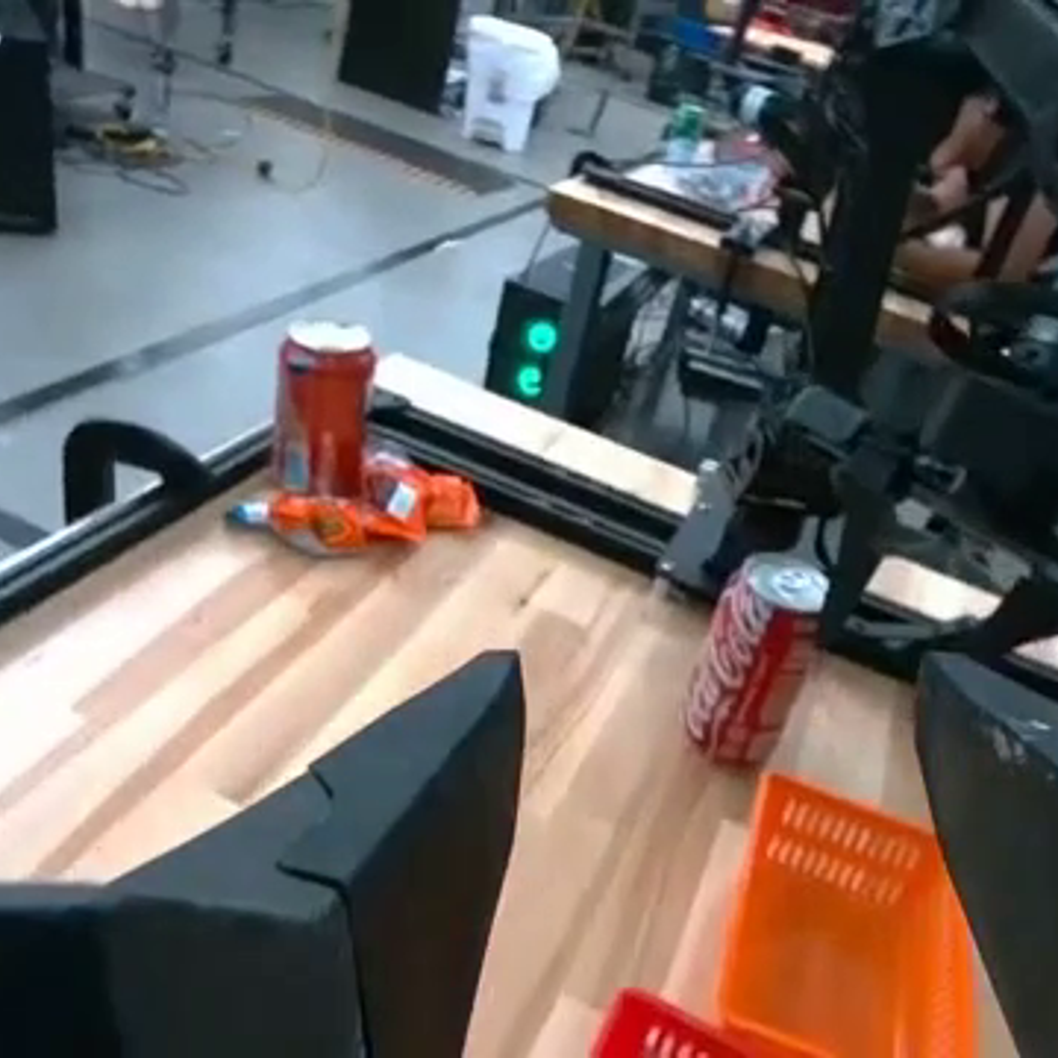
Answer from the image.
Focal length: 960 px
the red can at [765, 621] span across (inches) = 2.3
